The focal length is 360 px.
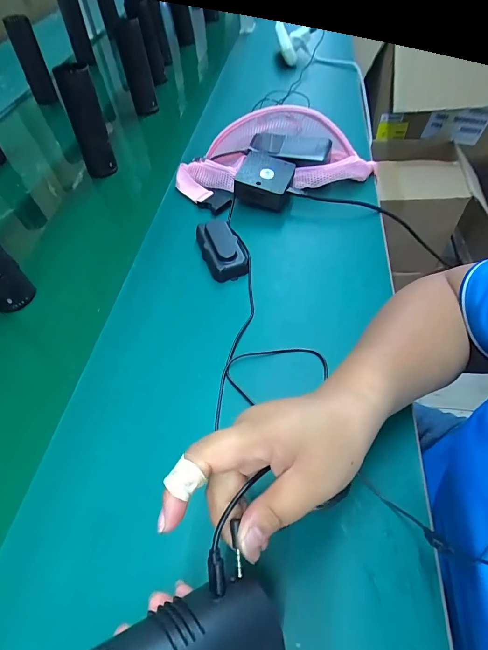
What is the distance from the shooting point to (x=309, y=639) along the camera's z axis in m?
0.252

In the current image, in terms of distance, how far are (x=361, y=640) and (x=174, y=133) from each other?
3.243ft

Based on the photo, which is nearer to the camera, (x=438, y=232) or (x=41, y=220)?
(x=41, y=220)

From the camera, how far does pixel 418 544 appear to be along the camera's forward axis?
28.3 centimetres

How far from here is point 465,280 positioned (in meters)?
0.332

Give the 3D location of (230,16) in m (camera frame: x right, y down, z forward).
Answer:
(-0.047, -1.091, 1.269)

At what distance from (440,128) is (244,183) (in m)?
0.759

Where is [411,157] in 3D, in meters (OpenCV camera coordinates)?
(0.435, -0.435, 0.934)

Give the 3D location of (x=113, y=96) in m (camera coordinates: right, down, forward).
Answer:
(-0.471, -0.825, 1.297)

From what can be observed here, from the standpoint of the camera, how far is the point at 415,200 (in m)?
0.887

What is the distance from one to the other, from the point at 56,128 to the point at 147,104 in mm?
292

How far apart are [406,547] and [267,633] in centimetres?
15.2

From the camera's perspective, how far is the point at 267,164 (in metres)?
0.547

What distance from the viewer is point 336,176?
1.813 ft

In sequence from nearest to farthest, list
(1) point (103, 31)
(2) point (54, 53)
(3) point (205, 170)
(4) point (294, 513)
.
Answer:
(4) point (294, 513)
(3) point (205, 170)
(2) point (54, 53)
(1) point (103, 31)

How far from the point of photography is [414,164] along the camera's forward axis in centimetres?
91.1

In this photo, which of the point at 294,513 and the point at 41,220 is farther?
the point at 41,220

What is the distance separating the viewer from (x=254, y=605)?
18.9 cm

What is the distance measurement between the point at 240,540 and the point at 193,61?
1.345m

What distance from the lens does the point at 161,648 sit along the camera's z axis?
0.161 m

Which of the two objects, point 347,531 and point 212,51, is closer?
point 347,531

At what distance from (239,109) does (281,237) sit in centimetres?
42.7

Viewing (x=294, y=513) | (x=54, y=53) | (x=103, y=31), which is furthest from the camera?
(x=103, y=31)
